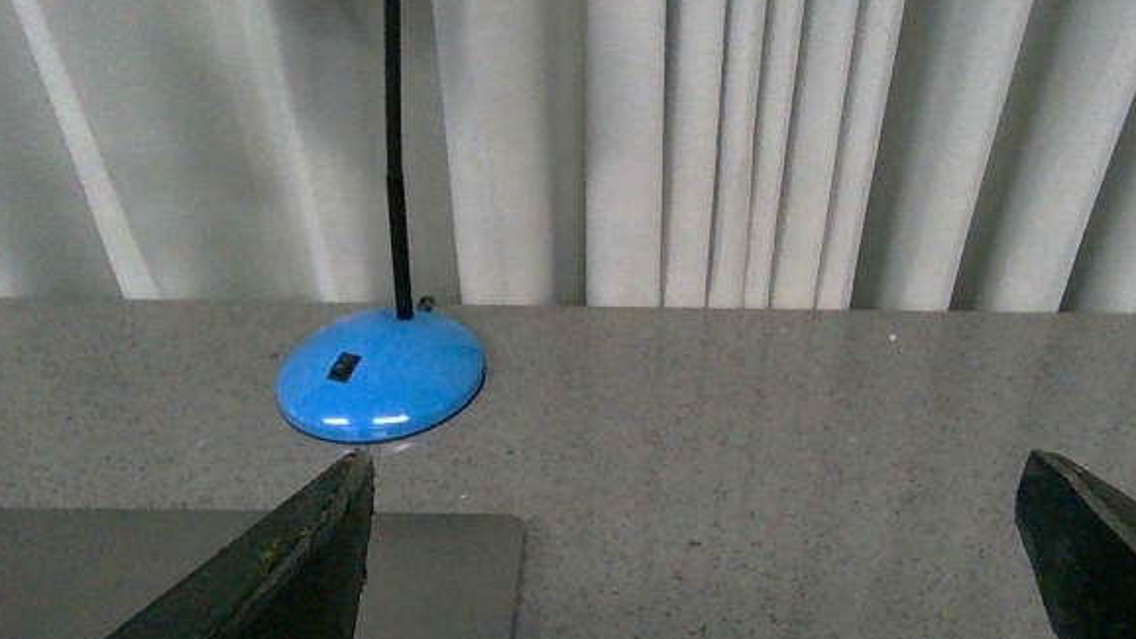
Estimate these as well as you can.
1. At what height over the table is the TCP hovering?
I'd estimate 259 millimetres.
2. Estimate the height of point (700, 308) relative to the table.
It's 0 millimetres up.
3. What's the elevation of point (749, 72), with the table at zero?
Its height is 198 millimetres.
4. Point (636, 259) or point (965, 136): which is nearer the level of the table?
It's point (636, 259).
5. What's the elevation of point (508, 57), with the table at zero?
Its height is 204 millimetres.
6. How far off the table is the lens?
It's 329 millimetres up.
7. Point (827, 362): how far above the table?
Its height is 0 millimetres.
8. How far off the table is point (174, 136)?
It's 137 millimetres up.
